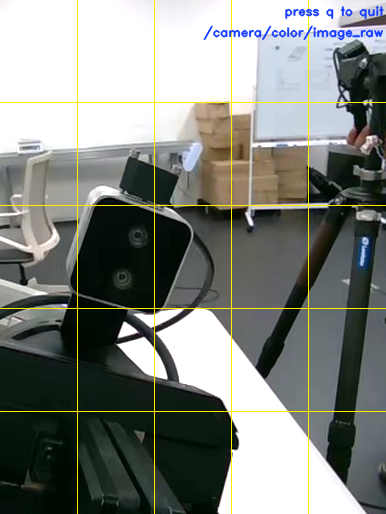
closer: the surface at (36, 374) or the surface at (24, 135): The surface at (36, 374)
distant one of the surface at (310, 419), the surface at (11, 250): The surface at (11, 250)
